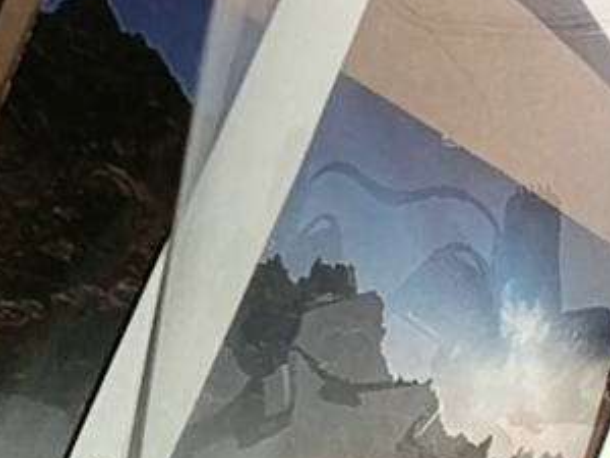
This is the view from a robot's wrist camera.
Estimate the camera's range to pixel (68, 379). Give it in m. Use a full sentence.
Along the camera's viewing axis, pixel (68, 379) is 0.144 m out.
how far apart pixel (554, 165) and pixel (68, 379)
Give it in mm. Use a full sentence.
As the crow flies, pixel (554, 165) to pixel (68, 379) is 193 mm.
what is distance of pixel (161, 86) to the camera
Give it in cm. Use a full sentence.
The camera is separated from pixel (161, 86) by 14.9 cm.
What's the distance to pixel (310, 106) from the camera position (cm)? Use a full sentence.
The distance between the lens and pixel (310, 106) is 17.6 cm.
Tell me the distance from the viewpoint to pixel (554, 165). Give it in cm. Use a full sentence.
The distance from the camera to pixel (554, 165) is 25.4 cm.
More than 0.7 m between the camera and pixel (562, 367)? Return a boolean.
False
